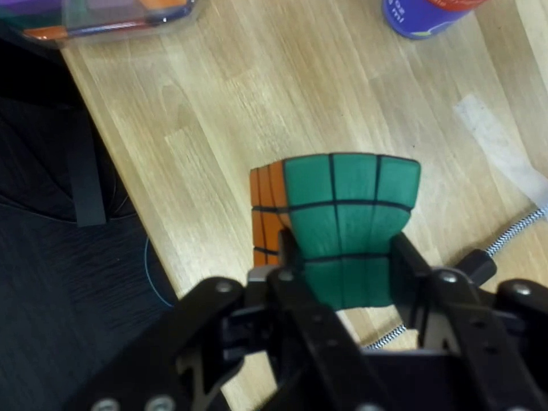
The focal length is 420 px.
How far away from the viewer does the table at column 212, row 143 sit?
a: 28.3 cm
b: 18.2 cm
c: 43.9 cm

a

Compared with the surface at column 36, row 131, is the surface at column 405, row 55 closer to the camera?
a: No
b: Yes

b

What depth would a depth sensor at the camera report for the surface at column 93, row 214?
a: 701.5 cm
b: 356.6 cm
c: 181.3 cm
d: 92.2 cm

d

